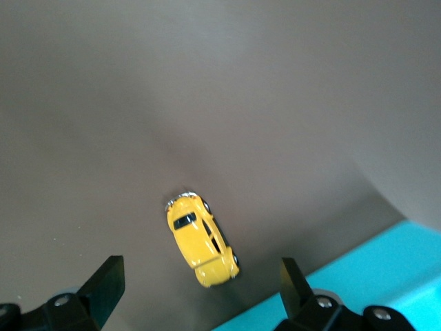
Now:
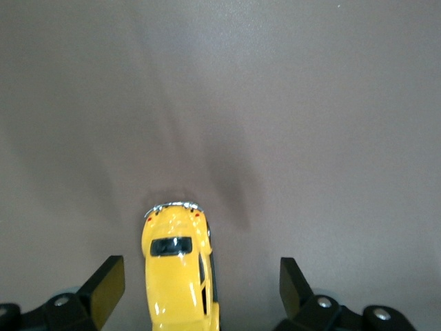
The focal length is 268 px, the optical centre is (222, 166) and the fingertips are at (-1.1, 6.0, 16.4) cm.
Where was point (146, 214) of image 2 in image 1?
[165, 208]
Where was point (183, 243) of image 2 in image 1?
[191, 217]
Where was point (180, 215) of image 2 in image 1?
[185, 202]
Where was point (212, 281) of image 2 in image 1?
[220, 233]
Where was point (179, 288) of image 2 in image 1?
[198, 243]
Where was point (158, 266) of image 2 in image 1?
[181, 234]
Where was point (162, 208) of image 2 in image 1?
[173, 202]
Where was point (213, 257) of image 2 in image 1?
[215, 219]
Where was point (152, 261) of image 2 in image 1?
[177, 232]
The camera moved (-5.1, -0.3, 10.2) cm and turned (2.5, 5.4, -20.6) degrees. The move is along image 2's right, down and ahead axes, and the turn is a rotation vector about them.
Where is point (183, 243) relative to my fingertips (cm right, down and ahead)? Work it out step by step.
In image 1: (191, 217)
Lens distortion: small
Without the rotation = (191, 217) rotated by (-2.5, -5.4, 20.6) degrees = (147, 211)
Shift in x = 147 - 183 = -36 px
Pixels from centre = 147 - 222 = -75 px
Depth = (focal length * move right - pixels from centre * move ahead) / shift = (268 * (-5.1) - (-75) * 10.2) / (-36) = (-1366.8 - (-765)) / (-36) = -601.8 / (-36) = 16.7 cm
Right of the camera = (x - centre x) * depth / focal length = (183 - 222) * 16.7 / 268 = -2.4 cm
Down from the camera = (y - centre y) * depth / focal length = (243 - 166) * 16.7 / 268 = 4.8 cm
Offset = (right, down, depth) - fingertips = (-2.4, 4.8, 16.7) - (-1.1, 6.0, 16.4) = (-1.3, -1.2, 0.3) cm
Between the fingers? maybe
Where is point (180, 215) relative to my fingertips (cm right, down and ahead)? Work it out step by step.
In image 1: (185, 202)
Lens distortion: small
Without the rotation = (185, 202) rotated by (-2.5, -5.4, 20.6) degrees = (146, 194)
Shift in x = 146 - 180 = -34 px
Pixels from centre = 146 - 222 = -76 px
Depth = (focal length * move right - pixels from centre * move ahead) / shift = (268 * (-5.1) - (-76) * 10.2) / (-34) = (-1366.8 - (-775.2)) / (-34) = -591.6 / (-34) = 17.4 cm
Right of the camera = (x - centre x) * depth / focal length = (180 - 222) * 17.4 / 268 = -2.7 cm
Down from the camera = (y - centre y) * depth / focal length = (215 - 166) * 17.4 / 268 = 3.2 cm
Offset = (right, down, depth) - fingertips = (-2.7, 3.2, 17.4) - (-1.1, 6.0, 16.4) = (-1.6, -2.8, 1.0) cm
Between the fingers? no
